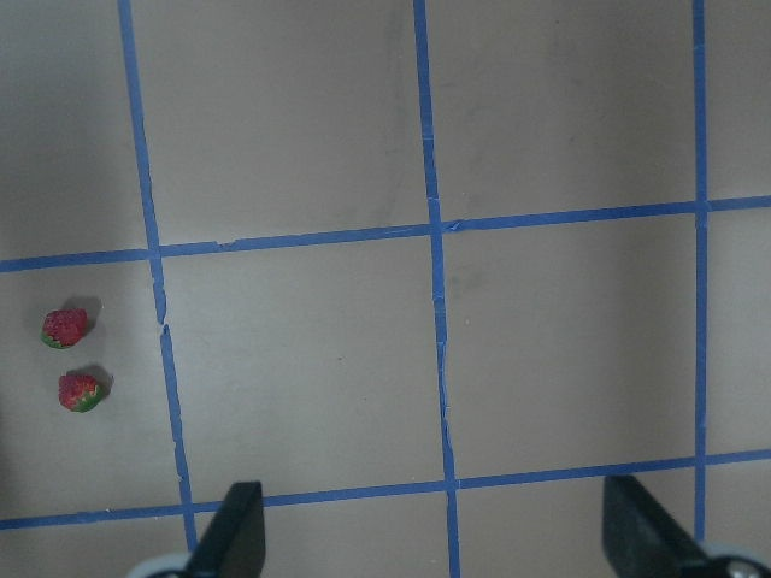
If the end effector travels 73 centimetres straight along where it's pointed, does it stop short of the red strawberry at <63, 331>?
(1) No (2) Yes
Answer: 1
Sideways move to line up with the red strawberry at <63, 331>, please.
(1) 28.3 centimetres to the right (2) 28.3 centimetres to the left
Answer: 2
